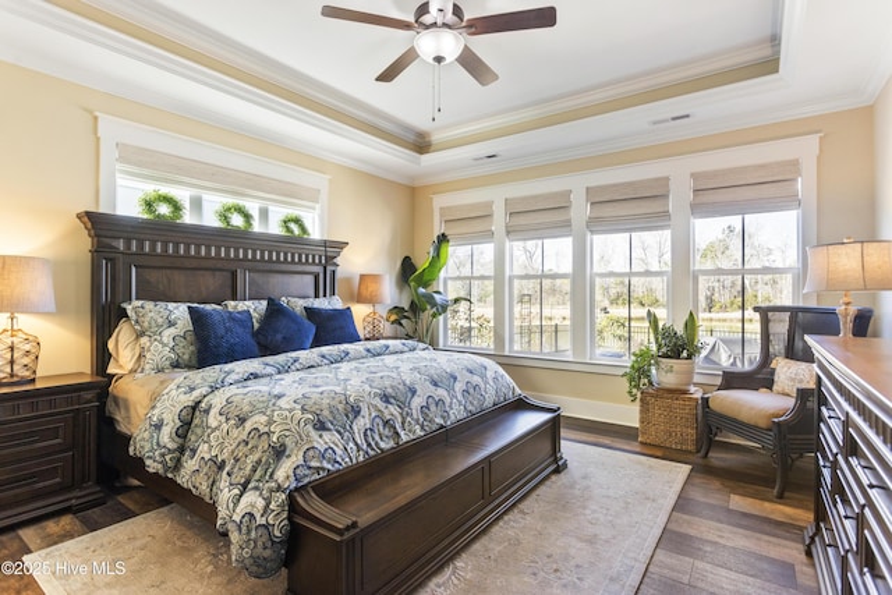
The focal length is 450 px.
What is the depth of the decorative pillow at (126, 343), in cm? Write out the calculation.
Edge pixels: (125, 317), (123, 375)
Real size ≈ 38.1 cm
Apparent size = √((125 - 123)² + (375 - 317)²) = 58 px
Depth = focal length × real size / apparent size = 450 × 38.1 / 58 = 295.6 cm
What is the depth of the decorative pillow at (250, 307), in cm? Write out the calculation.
Edge pixels: (221, 305), (267, 304)
Real size ≈ 35.5 cm
Apparent size = √((267 - 221)² + (305 - 304)²) = 46 px
Depth = focal length × real size / apparent size = 450 × 35.5 / 46 = 347.3 cm
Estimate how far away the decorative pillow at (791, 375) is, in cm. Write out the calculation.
Edge pixels: (773, 377), (815, 377)
Real size ≈ 29.6 cm
Apparent size = 815 - 773 = 42 px
Depth = focal length × real size / apparent size = 450 × 29.6 / 42 = 317.1 cm
